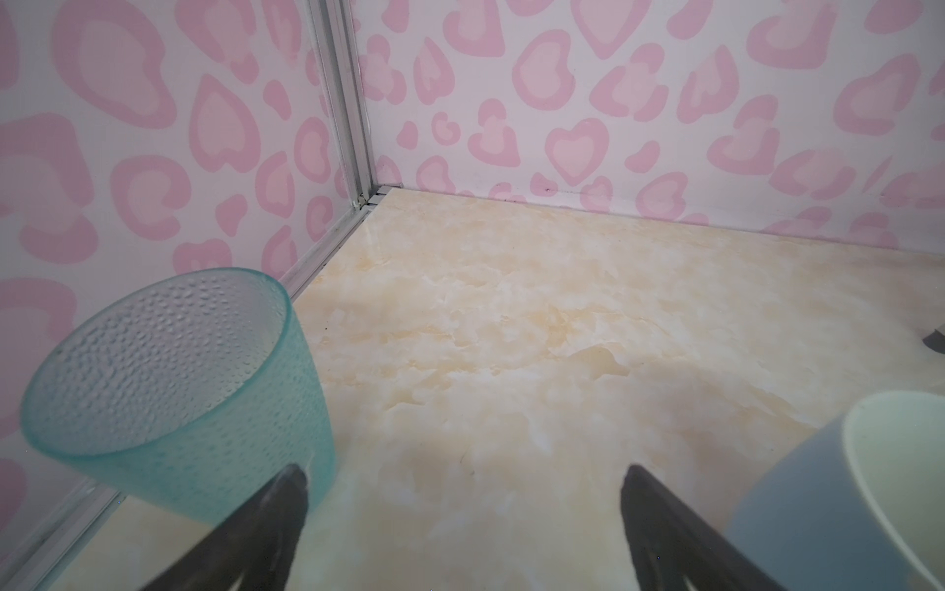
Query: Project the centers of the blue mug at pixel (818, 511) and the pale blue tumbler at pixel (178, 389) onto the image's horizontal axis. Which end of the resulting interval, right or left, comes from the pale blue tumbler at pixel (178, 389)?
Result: Left.
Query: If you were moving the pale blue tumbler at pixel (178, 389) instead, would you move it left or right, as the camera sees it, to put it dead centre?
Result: Right.
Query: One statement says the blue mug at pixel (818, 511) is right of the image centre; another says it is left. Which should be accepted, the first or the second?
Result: The first.
